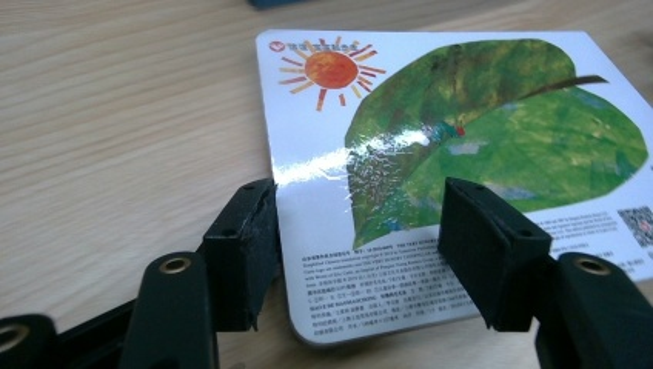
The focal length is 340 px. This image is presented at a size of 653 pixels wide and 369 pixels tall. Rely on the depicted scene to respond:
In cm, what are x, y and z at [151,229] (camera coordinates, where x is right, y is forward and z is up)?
(-5.7, 10.8, -1.5)

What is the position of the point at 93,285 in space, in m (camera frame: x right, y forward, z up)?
(-0.068, 0.097, -0.029)

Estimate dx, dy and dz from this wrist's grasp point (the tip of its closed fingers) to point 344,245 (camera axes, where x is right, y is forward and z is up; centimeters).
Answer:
(-0.5, -1.8, -1.0)

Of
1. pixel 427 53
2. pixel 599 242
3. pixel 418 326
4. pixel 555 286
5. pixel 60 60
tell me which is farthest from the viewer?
pixel 427 53

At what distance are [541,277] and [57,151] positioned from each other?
0.489ft

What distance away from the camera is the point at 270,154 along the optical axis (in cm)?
12.1

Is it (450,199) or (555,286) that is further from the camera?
(450,199)

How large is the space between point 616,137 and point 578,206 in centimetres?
5.8

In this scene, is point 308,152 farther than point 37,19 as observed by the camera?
No

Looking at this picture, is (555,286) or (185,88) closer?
(555,286)

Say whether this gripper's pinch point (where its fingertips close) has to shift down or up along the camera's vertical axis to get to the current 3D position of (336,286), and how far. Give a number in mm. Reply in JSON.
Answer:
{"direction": "down", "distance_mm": 20}

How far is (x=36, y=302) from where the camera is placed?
0.093 metres

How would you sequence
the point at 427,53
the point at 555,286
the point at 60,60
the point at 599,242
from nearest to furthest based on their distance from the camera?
the point at 555,286
the point at 599,242
the point at 60,60
the point at 427,53

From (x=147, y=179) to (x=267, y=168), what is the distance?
0.139 ft

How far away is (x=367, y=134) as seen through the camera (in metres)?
0.123

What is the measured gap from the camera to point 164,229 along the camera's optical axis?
0.109 metres

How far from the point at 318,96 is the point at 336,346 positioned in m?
0.090

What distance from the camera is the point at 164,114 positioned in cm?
13.1

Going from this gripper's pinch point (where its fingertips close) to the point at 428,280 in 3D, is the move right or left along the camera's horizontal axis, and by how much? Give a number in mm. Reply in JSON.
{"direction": "right", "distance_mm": 19}

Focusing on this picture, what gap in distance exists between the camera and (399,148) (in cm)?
12.2

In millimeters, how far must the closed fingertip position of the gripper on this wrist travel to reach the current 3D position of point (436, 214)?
26

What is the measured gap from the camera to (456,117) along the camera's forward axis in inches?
5.47

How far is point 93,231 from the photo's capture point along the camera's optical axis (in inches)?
4.12

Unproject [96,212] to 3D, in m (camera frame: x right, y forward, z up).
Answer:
(-0.075, 0.108, -0.009)

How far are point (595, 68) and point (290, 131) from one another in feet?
0.563

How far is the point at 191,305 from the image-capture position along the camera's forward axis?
5.4cm

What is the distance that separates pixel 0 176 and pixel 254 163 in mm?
82
